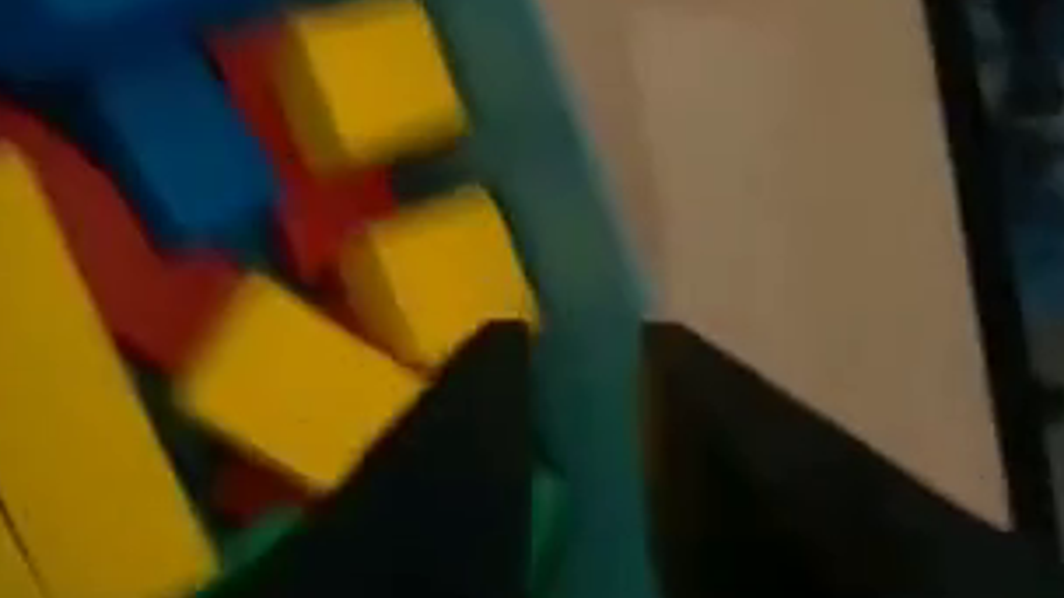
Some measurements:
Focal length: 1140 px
Input: If this photo were rotated 180 degrees, which side of the small square yellow block at x=432, y=274 would the small blue block at x=190, y=169 be on: right or left?
Output: right
Input: For someone standing across from the camera and looking straight back at it, is the small blue block at x=190, y=169 to the right or left of the small square yellow block at x=432, y=274?
Output: right
